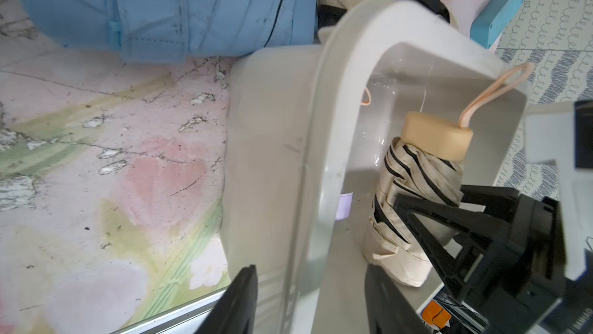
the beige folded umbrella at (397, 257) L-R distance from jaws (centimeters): right 9
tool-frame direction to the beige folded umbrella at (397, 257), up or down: down
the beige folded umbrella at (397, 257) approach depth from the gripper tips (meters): 0.10
